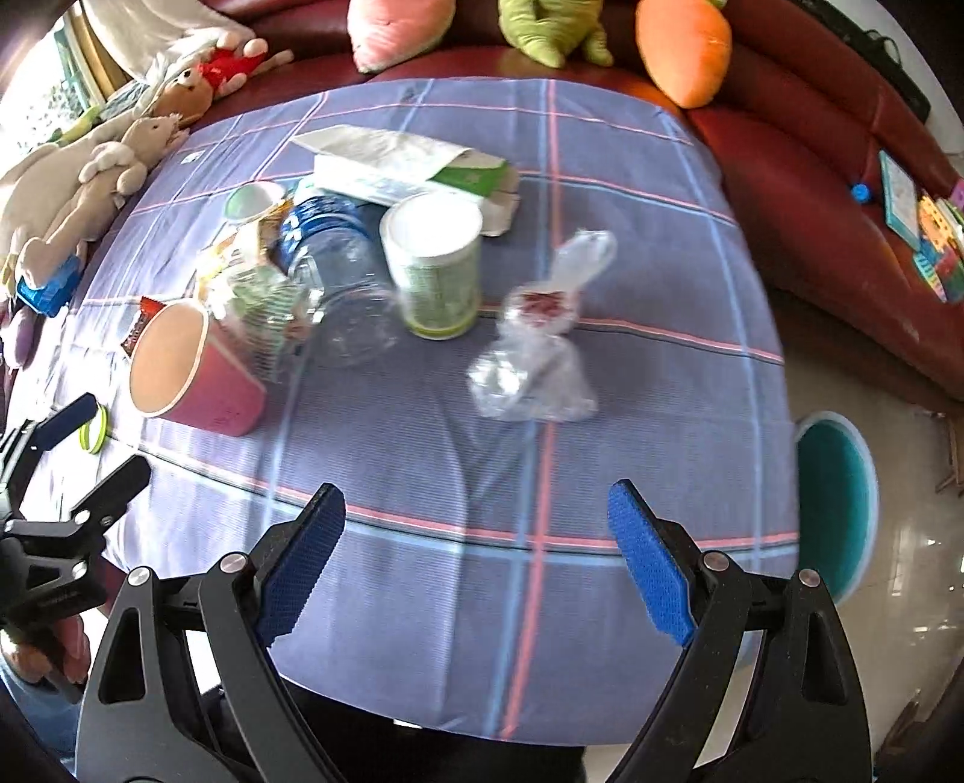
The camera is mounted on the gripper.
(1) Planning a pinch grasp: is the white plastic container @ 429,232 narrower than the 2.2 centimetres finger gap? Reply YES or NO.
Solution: NO
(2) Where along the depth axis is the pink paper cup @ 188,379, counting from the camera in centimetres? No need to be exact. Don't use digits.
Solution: Fifteen centimetres
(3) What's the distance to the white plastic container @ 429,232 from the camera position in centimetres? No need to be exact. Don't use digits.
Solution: Seventeen centimetres
